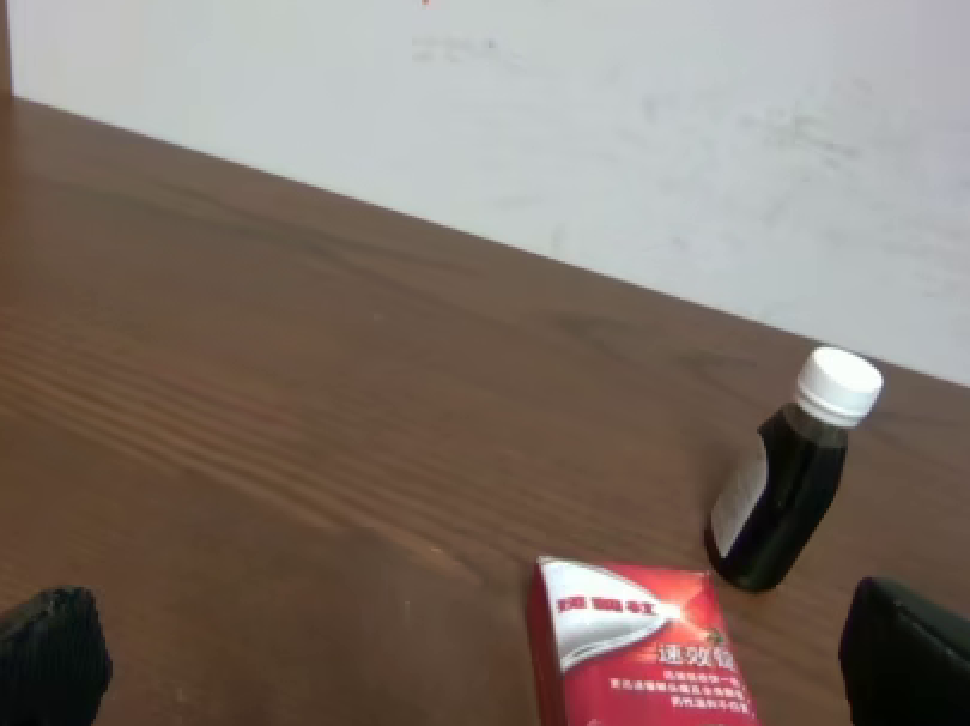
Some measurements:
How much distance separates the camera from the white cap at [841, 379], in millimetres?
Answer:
309
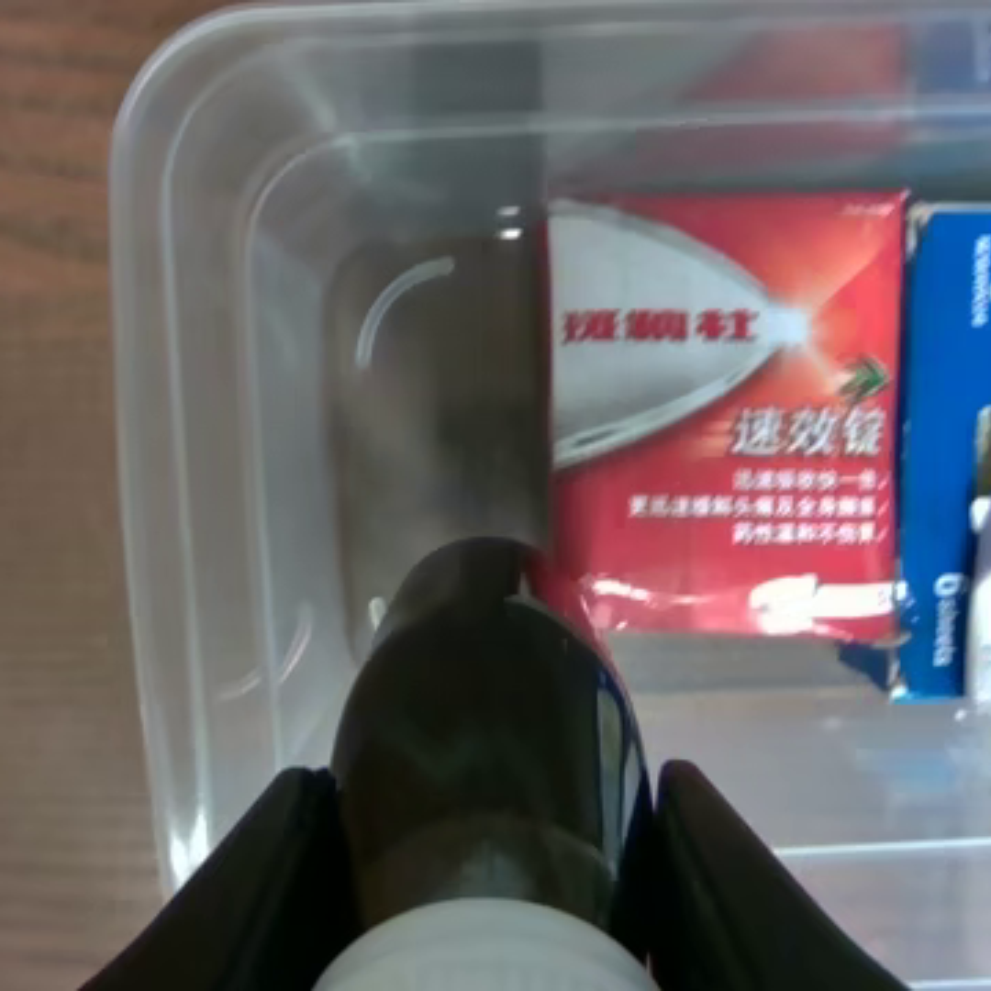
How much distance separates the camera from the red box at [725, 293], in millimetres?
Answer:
168
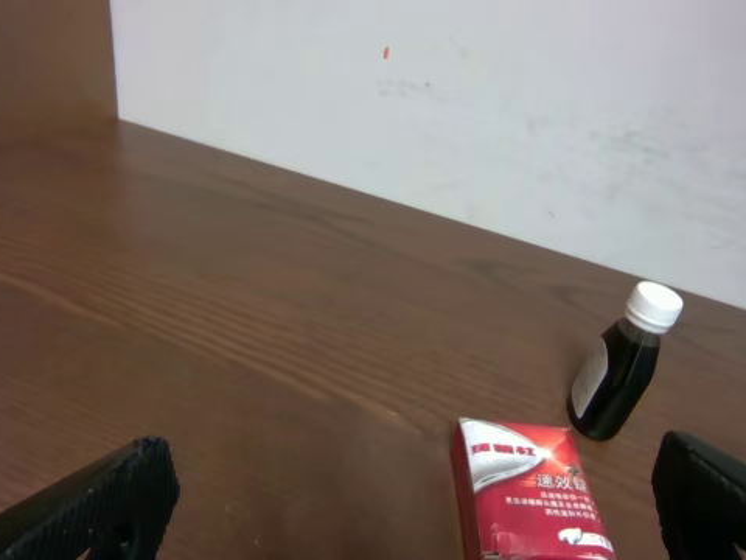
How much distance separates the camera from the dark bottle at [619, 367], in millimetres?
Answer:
328
